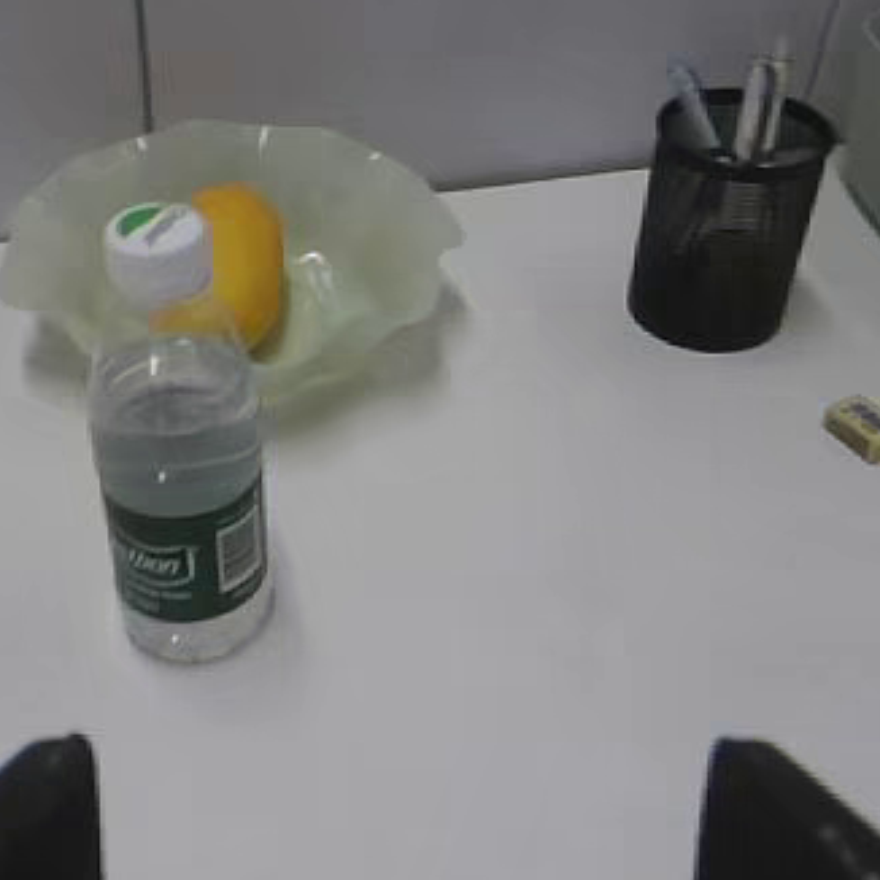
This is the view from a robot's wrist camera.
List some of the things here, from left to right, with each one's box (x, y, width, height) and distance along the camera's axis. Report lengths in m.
- clear plastic water bottle: [89, 205, 184, 456]; 0.432 m
- orange fruit: [157, 184, 126, 167]; 0.625 m
- black mesh pen holder: [629, 89, 208, 265]; 0.618 m
- pen: [667, 59, 56, 95]; 0.630 m
- pen: [732, 57, 45, 108]; 0.632 m

